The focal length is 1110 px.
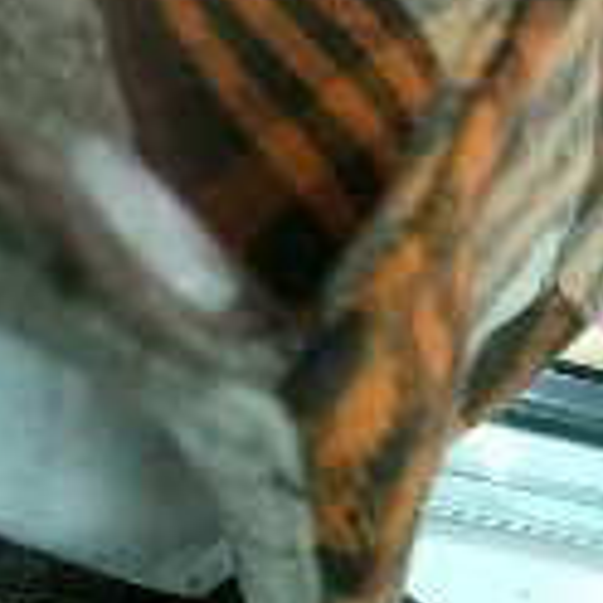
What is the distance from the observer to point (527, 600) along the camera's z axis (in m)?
0.395

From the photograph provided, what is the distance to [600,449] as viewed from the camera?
370 mm

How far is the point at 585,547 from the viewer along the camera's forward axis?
15.20 inches

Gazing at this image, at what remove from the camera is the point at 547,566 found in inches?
15.32

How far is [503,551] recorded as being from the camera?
0.386 m

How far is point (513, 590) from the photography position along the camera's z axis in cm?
39.3
